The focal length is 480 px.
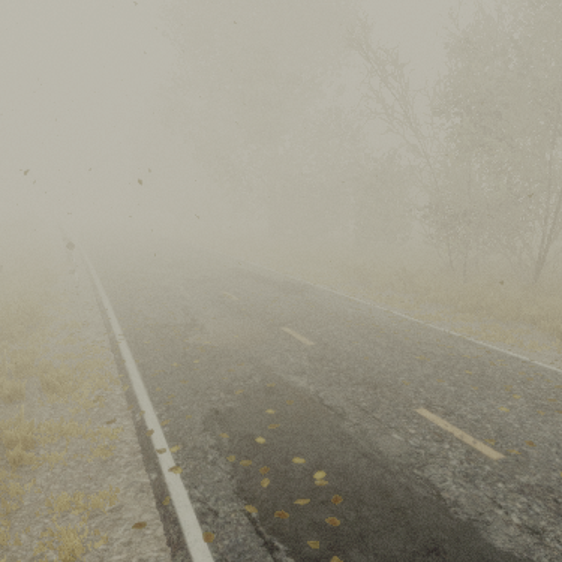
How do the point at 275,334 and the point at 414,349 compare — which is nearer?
the point at 414,349

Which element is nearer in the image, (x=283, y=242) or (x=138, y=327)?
(x=138, y=327)

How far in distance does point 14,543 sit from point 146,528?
1292mm

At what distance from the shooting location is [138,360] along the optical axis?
31.0 feet

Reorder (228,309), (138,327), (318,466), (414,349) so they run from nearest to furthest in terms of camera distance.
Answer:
(318,466) < (414,349) < (138,327) < (228,309)

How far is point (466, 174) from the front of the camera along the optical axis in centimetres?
1915

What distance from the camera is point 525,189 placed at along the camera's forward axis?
17055mm

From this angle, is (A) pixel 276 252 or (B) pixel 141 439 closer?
(B) pixel 141 439

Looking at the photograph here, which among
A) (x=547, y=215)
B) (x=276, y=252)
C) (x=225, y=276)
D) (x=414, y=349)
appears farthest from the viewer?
(x=276, y=252)

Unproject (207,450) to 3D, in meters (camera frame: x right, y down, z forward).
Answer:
(-0.95, 2.19, 5.94)

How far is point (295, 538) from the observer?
14.0ft

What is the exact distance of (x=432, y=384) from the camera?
25.7 feet

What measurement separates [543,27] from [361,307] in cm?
1348

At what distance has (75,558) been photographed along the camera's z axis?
427 cm

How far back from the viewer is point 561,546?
13.3 feet

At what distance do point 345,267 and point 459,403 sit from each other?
13343 millimetres

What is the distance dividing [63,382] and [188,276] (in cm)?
1078

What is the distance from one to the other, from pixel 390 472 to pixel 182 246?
2736 centimetres

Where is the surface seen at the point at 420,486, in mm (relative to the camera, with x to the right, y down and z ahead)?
(1514, 2238, 4989)

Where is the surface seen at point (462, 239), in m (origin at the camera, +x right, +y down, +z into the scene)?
(6.99, -1.52, 18.94)

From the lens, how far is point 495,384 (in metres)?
7.89

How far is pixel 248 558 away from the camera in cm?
406

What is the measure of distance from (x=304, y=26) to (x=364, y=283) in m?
19.8
